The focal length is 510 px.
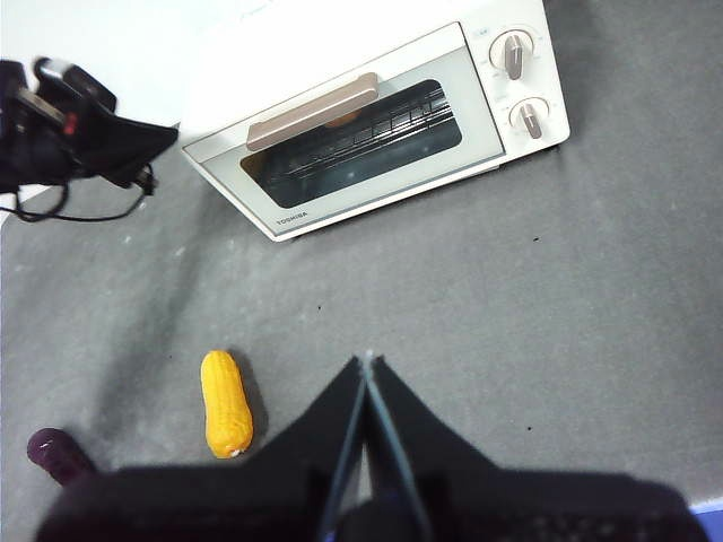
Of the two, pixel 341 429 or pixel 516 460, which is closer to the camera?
pixel 341 429

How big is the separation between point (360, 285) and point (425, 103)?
207mm

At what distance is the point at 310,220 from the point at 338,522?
20.98 inches

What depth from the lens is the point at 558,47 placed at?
2.059 ft

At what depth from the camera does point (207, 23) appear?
2.639 feet

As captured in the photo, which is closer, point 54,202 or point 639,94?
point 639,94

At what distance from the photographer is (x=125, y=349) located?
0.687m

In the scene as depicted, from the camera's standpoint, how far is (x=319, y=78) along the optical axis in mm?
448

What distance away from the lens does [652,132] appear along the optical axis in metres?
0.511

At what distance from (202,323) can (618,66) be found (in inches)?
22.77

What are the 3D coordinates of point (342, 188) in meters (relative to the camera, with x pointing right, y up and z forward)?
(-0.031, 0.091, 0.565)

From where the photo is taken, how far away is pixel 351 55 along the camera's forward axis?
0.443 meters

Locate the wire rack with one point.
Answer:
[362, 134]

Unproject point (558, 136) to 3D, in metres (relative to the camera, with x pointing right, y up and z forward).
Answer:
(0.189, 0.134, 0.514)

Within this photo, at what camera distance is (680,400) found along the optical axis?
1.258 feet

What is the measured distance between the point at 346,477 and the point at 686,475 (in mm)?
367

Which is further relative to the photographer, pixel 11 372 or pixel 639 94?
pixel 11 372

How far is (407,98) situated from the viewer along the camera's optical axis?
1.550 feet
